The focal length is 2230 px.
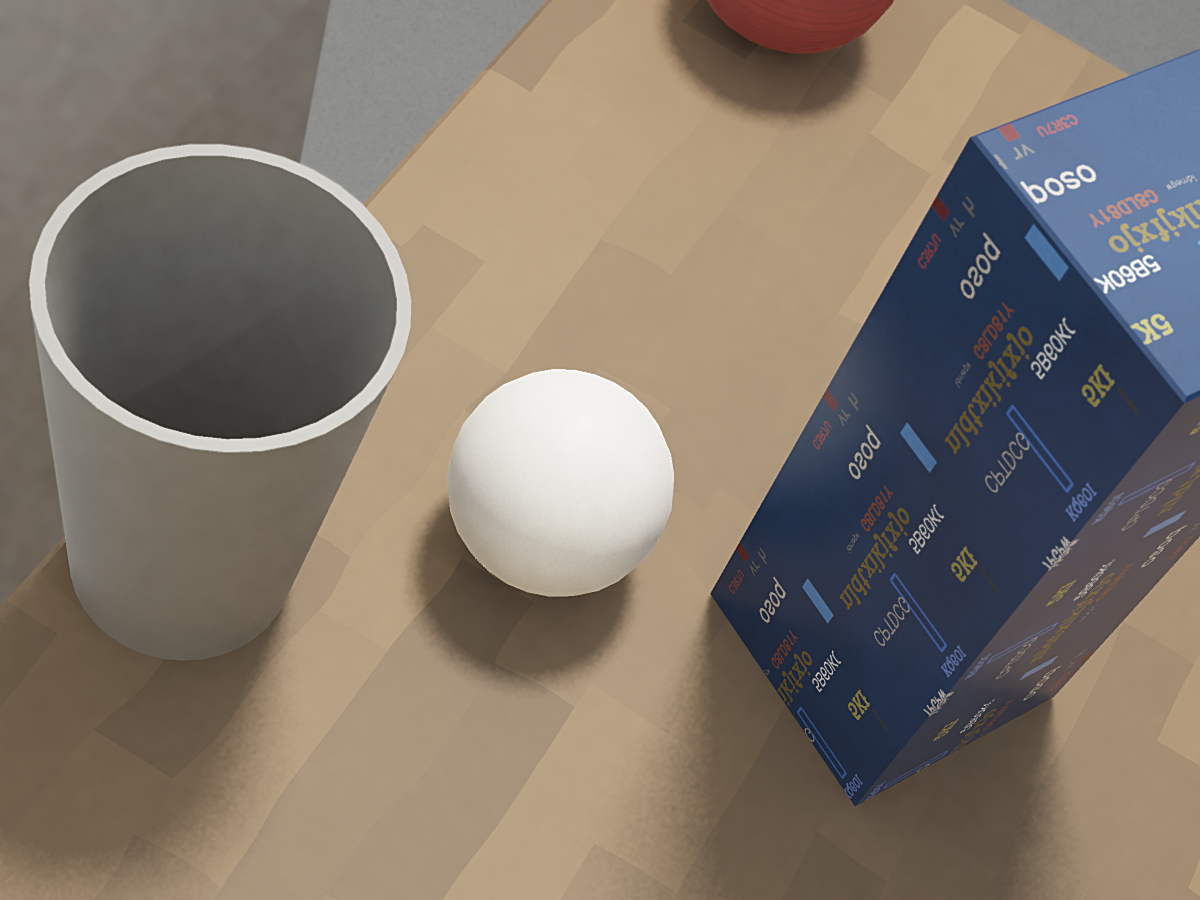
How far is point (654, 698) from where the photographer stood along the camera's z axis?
563mm

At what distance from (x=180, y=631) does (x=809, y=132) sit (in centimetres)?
26.6

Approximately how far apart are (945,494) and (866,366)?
33mm

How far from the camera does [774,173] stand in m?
0.67

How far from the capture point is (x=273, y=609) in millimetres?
537

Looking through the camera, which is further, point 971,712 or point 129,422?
point 971,712

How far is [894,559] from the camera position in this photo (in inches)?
19.86

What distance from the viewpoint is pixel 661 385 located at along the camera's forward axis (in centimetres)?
61.6

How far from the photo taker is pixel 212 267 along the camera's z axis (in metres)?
0.51

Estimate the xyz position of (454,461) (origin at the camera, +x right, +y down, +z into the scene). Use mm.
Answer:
(-36, 3, 547)

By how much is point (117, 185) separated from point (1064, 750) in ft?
0.93

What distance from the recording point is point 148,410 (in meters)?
0.54

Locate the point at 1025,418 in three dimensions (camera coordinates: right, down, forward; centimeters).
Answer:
(8.5, -0.6, 44.7)

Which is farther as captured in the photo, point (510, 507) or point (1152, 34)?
point (1152, 34)

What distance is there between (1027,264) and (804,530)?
121 mm

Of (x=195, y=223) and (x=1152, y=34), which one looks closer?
(x=195, y=223)

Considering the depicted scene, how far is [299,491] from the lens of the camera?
468 millimetres
